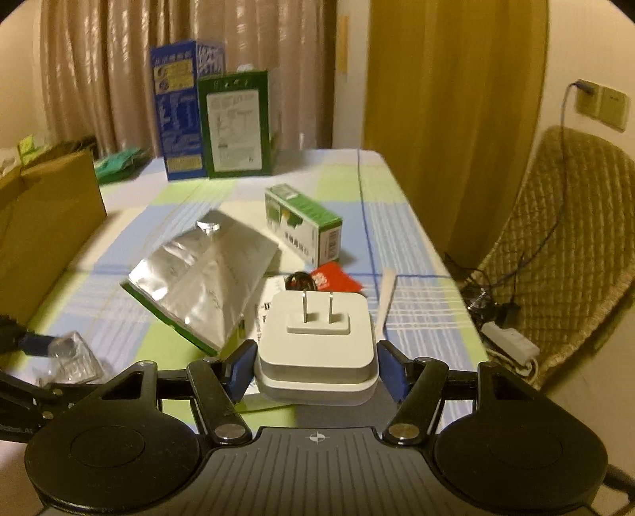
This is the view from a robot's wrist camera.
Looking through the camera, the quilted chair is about 472 millimeters away.
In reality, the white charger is 50 millimeters wide.
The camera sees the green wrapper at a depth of 530 millimeters.
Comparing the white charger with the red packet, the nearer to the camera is the white charger.
